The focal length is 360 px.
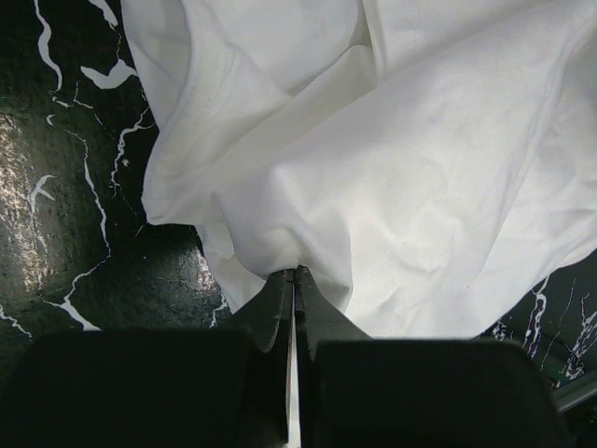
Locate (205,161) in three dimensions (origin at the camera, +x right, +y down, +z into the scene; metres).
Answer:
(-0.036, -0.025, 0.137)

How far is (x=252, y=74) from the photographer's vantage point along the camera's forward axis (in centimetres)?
13.3

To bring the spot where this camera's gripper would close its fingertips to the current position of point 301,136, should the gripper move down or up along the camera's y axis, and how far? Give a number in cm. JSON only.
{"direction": "up", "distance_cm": 5.4}

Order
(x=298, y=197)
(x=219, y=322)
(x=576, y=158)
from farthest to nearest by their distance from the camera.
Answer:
(x=576, y=158)
(x=219, y=322)
(x=298, y=197)

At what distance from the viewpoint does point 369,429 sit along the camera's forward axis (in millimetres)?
30

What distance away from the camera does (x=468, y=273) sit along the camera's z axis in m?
0.20

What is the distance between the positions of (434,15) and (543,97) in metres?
0.06

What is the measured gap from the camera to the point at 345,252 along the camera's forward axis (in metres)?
0.14

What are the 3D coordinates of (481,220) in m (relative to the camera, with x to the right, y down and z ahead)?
(0.090, -0.003, 0.180)

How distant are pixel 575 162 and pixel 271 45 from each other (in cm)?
18.4

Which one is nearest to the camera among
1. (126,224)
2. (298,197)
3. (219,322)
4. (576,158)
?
(298,197)

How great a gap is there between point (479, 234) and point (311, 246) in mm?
102

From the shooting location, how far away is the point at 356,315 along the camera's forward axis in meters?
0.17

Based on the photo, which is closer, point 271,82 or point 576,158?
point 271,82

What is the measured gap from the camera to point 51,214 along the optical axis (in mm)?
134

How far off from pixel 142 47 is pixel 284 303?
0.10 m

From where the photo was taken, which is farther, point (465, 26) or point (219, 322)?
point (219, 322)

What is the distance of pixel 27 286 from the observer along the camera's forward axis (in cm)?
13.8

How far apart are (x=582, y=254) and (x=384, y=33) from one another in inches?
8.74

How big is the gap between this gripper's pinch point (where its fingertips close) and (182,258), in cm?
5.2

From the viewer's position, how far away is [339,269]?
0.14 m

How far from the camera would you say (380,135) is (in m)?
0.13

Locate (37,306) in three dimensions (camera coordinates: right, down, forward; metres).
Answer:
(-0.104, 0.031, 0.142)

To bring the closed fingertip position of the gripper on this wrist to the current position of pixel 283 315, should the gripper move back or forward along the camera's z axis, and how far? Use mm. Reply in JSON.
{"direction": "back", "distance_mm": 56}

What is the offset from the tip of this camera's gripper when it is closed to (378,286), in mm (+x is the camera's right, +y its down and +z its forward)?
(38, 7, 17)
